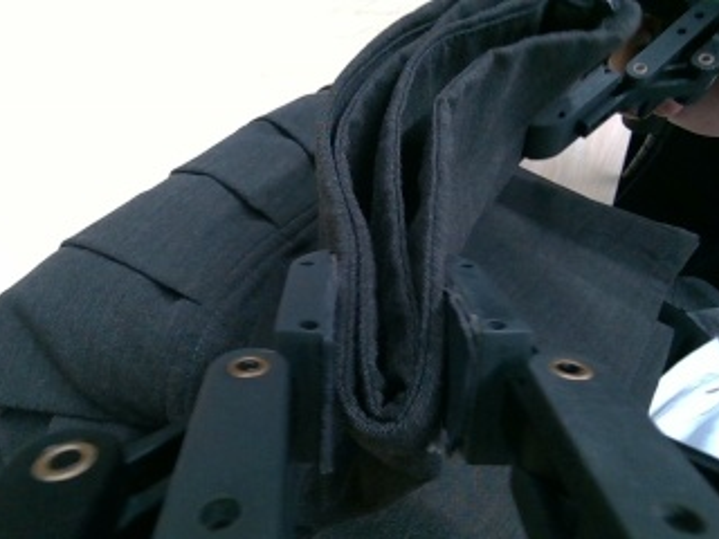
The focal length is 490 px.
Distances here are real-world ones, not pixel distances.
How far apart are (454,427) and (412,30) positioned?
12.3cm

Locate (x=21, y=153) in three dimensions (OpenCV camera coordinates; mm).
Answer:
(-158, -54, 221)

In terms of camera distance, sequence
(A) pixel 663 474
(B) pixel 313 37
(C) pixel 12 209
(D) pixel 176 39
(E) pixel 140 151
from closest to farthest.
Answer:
(A) pixel 663 474
(C) pixel 12 209
(E) pixel 140 151
(D) pixel 176 39
(B) pixel 313 37

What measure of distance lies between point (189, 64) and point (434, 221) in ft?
0.842

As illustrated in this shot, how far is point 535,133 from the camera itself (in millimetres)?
196

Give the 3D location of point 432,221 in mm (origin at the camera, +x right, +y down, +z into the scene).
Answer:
(15, -10, 104)

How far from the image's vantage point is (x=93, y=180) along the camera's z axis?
0.740 ft

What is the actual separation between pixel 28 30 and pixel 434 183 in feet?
0.934

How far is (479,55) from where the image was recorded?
0.525ft

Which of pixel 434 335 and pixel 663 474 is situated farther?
pixel 434 335

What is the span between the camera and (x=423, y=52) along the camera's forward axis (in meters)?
0.138

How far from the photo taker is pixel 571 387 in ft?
0.217

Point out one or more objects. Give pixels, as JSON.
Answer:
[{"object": "garment", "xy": [205, 279]}]

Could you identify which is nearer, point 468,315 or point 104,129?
point 468,315

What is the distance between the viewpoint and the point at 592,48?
169 mm

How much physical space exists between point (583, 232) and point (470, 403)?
0.795ft

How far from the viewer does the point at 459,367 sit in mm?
79

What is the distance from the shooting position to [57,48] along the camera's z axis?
26.8cm
